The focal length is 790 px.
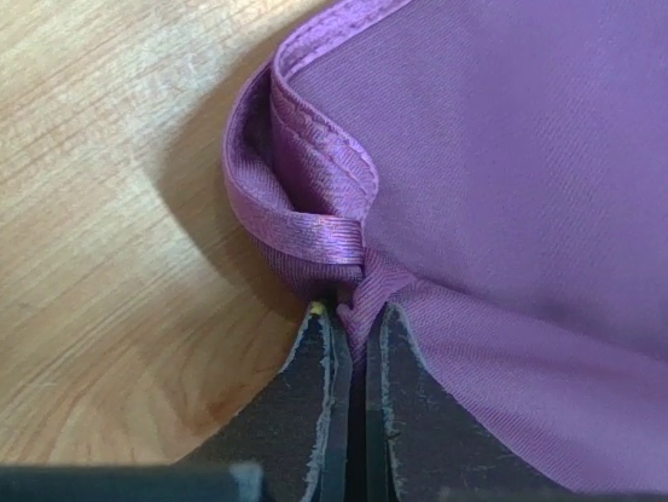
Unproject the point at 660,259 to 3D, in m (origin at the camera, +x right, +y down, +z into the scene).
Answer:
(0.087, 0.002, 0.205)

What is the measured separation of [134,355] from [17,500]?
0.391 feet

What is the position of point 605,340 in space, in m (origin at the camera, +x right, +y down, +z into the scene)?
(0.069, 0.023, 0.197)

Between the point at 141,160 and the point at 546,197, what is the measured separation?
0.311 ft

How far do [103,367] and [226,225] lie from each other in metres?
0.035

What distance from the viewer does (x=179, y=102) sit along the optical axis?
147 millimetres

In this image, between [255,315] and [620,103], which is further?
[620,103]

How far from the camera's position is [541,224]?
0.185m

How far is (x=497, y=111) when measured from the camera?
176 millimetres

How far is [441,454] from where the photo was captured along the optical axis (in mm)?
80

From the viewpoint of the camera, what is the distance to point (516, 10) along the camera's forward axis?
0.175 m

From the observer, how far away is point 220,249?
0.154m

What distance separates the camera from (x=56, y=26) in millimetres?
136

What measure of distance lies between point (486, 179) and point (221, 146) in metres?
0.062

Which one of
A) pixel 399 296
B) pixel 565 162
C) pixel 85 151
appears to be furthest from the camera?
pixel 565 162

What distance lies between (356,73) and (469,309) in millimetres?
57

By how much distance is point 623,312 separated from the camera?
0.660ft

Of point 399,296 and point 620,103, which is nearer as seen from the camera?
point 399,296

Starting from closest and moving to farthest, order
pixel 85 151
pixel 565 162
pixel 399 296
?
pixel 85 151 → pixel 399 296 → pixel 565 162

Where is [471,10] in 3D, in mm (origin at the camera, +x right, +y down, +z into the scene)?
(30, -53, 170)

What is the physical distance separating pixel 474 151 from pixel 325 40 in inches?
1.68

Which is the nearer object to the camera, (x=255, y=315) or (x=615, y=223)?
(x=255, y=315)

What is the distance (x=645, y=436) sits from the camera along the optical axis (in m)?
0.182
